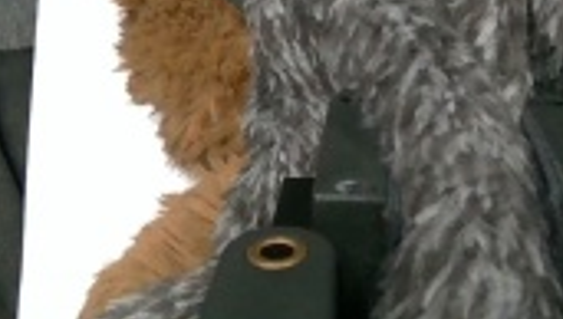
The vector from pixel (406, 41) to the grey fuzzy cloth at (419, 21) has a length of 0.4 cm.
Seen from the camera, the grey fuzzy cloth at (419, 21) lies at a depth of 8.8 cm.
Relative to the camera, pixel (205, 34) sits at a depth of 15.7 cm.
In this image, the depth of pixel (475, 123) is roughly 8.0 cm.
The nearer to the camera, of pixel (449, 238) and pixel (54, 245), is pixel (449, 238).
